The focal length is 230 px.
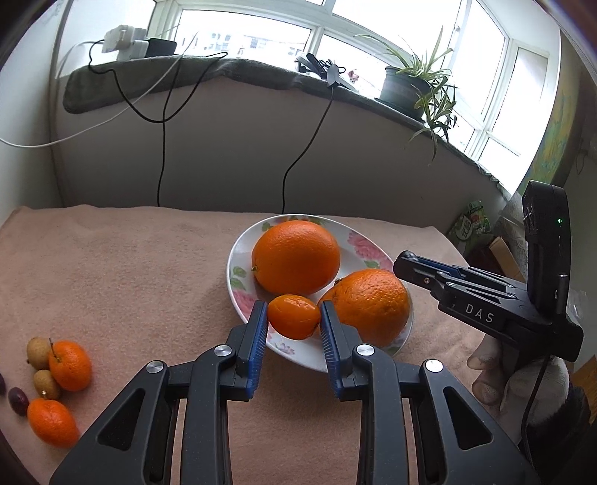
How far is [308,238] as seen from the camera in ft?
0.579

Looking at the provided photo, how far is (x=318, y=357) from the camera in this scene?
0.483ft

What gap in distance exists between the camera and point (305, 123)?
1.178ft

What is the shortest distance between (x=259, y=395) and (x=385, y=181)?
1.663ft

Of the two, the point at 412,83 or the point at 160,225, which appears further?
the point at 412,83

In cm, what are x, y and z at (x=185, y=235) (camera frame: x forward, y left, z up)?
(23.0, 11.8, 1.4)

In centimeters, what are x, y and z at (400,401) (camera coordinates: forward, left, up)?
(5.0, -3.0, -4.4)

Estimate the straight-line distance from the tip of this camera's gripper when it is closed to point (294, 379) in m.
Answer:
0.068

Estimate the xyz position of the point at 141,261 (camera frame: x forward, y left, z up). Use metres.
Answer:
(0.187, 0.148, -0.013)

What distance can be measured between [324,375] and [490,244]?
0.827 meters

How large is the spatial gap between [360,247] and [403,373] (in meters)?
0.202

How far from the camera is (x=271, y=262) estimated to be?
0.171m

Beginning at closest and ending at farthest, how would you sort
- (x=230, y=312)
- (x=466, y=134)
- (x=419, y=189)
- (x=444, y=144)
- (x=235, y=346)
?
(x=235, y=346) → (x=230, y=312) → (x=444, y=144) → (x=419, y=189) → (x=466, y=134)

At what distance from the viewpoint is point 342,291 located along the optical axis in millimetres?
151

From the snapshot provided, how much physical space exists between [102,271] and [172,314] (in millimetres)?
90

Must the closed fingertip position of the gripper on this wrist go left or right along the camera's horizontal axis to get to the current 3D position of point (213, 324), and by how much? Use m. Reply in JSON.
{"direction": "left", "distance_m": 0.065}

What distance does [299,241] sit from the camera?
0.567ft

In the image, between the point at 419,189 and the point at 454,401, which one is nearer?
the point at 454,401

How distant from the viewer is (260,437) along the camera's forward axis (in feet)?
0.367

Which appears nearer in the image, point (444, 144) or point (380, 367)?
point (380, 367)

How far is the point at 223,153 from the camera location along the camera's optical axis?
1.159 feet

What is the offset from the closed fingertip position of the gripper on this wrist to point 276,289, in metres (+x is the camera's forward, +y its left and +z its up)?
(0.047, 0.014, 0.003)

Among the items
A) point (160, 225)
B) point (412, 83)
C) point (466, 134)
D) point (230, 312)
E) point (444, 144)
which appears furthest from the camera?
point (466, 134)

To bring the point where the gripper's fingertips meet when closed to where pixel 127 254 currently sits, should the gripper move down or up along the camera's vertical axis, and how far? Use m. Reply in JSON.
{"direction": "up", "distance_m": 0.028}

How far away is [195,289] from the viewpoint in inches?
7.33

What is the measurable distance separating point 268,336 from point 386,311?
0.080m

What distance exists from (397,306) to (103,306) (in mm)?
230
